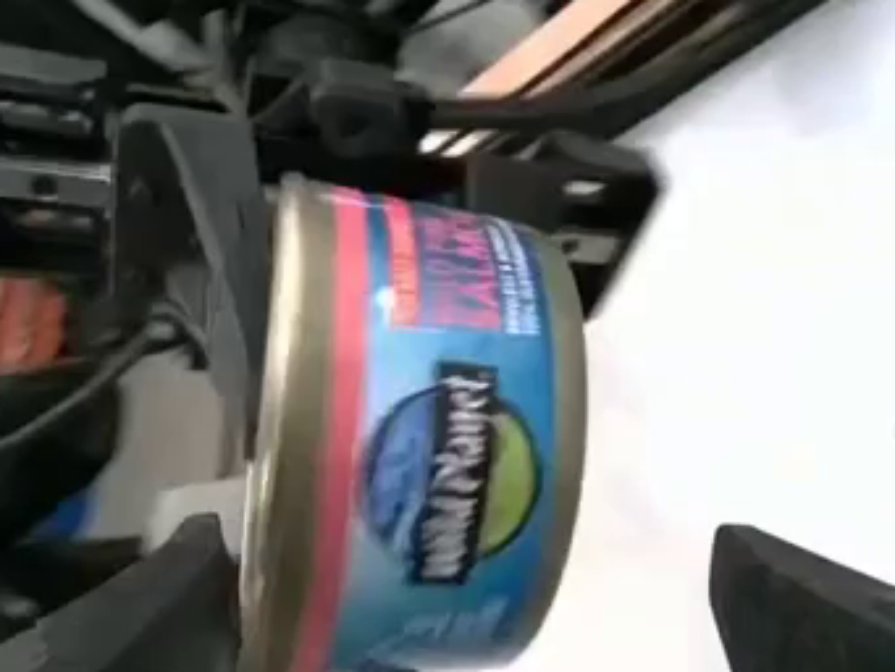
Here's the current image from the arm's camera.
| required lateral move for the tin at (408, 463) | left |
